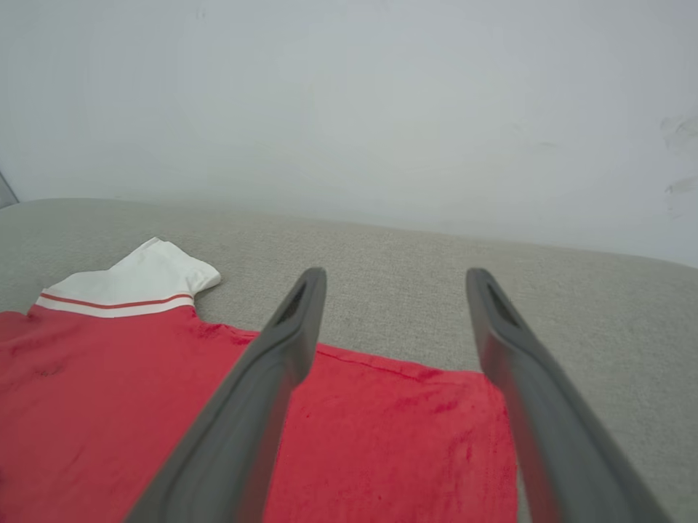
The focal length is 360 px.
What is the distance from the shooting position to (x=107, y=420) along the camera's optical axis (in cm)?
26.5

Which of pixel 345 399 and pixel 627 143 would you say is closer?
pixel 345 399

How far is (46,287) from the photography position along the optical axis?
405mm

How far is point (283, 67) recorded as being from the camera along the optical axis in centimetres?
57.3

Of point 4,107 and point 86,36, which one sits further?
point 4,107

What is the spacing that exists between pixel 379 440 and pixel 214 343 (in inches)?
6.39

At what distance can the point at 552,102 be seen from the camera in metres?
0.473

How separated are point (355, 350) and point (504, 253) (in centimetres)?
22.1

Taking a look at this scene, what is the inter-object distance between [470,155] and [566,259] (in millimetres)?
245

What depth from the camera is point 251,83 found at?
0.604 metres

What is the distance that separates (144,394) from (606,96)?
0.626 m

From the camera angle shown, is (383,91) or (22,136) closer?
(383,91)

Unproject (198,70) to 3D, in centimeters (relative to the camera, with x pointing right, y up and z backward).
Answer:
(-25.4, 32.5, -62.2)

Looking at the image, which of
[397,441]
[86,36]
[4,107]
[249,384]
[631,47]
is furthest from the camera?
[4,107]

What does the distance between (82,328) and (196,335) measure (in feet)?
0.365

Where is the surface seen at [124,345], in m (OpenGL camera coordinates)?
(-0.189, -0.071, -0.321)

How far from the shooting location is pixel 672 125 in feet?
1.425

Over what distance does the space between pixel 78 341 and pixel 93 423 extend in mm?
97

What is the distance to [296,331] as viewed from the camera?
8.6cm

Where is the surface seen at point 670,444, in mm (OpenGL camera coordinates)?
(213, -123, -207)

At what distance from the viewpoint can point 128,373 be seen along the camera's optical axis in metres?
0.295

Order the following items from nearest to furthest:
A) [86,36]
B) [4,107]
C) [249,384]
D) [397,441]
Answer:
[249,384] → [397,441] → [86,36] → [4,107]

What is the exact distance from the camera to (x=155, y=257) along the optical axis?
43.1cm
